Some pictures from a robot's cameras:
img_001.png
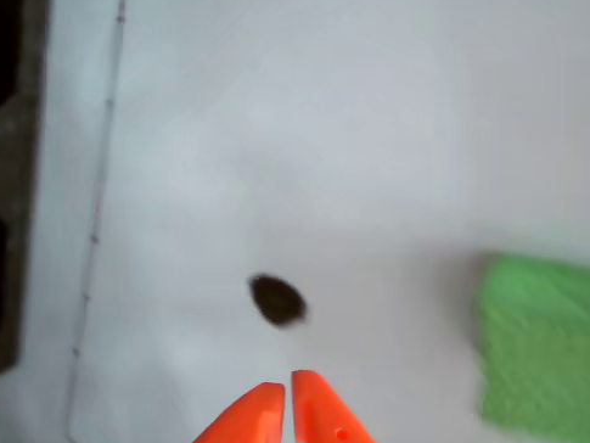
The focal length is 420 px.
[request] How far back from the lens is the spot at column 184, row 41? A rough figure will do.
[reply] 7 in
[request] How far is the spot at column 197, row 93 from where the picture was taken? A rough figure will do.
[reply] 7 in
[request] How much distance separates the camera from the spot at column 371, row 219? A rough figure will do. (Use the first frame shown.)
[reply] 6 in
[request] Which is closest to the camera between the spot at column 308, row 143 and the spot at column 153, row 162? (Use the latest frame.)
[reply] the spot at column 308, row 143
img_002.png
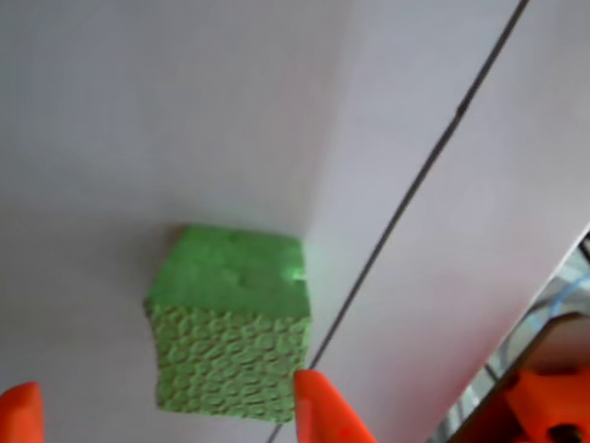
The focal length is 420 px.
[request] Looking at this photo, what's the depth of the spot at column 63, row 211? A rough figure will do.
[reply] 4 in
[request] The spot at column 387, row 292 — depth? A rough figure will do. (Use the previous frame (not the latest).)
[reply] 6 in
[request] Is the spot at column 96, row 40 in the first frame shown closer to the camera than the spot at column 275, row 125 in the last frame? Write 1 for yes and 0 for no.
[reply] 0
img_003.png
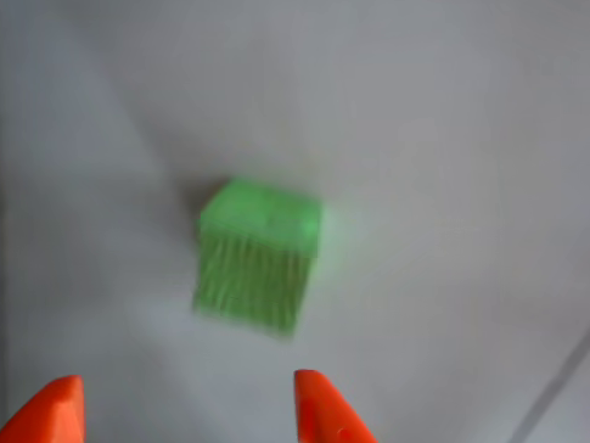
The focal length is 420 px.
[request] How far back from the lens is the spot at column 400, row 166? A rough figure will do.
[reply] 5 in
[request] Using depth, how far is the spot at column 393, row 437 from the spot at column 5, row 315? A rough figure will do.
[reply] 7 in
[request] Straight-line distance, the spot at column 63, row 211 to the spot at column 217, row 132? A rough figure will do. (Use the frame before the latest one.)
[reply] 2 in
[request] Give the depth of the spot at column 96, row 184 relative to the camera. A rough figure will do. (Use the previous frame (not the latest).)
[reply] 4 in
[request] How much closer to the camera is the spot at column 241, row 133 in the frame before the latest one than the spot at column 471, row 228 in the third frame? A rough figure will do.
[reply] 2 in
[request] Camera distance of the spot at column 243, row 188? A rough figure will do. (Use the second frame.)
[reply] 4 in
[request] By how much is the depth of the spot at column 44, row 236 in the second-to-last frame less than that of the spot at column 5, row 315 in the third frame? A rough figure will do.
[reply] 3 in
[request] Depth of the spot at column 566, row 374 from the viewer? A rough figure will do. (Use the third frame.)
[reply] 6 in
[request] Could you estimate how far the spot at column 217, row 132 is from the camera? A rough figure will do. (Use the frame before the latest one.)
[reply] 4 in
